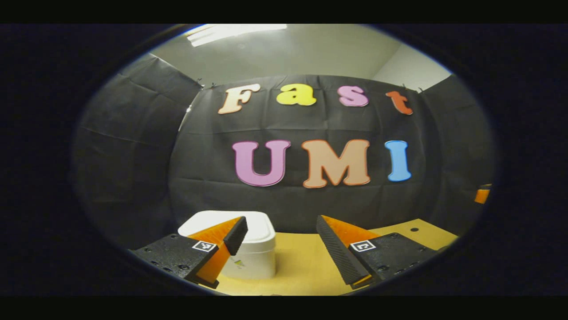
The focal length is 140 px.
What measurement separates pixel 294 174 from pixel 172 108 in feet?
3.072

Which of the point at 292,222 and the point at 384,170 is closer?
the point at 384,170

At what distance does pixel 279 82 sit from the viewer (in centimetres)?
79.9

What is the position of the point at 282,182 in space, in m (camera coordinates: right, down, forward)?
(-0.010, 0.120, 0.684)

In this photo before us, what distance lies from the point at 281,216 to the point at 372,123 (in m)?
0.745

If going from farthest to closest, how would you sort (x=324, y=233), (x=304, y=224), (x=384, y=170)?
1. (x=304, y=224)
2. (x=384, y=170)
3. (x=324, y=233)

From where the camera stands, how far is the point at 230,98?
81.9cm

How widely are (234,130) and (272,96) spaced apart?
330mm

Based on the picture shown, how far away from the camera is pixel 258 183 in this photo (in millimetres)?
699

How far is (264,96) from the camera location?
78.1 cm

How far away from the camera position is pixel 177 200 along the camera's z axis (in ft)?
2.230

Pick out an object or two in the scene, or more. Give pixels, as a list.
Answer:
- plain white bin [253, 260]

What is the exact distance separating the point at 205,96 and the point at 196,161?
566mm

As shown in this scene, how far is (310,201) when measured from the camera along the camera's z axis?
66.0 cm

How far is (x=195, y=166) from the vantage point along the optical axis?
0.726m

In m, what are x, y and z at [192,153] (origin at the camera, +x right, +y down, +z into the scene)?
(-0.567, -0.056, 0.734)

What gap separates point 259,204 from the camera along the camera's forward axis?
0.697m

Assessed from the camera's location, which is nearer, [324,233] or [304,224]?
[324,233]
